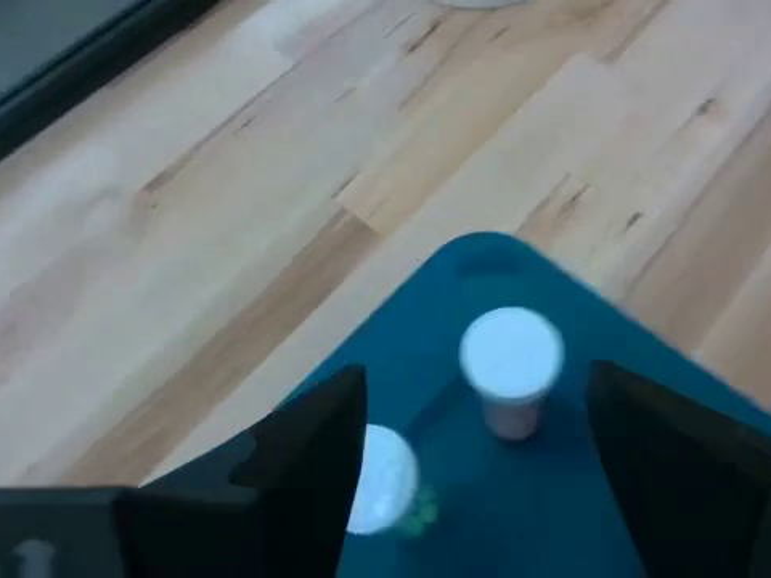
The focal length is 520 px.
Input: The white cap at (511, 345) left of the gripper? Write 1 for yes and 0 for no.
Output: 0
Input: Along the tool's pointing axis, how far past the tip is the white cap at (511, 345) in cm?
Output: 3.1
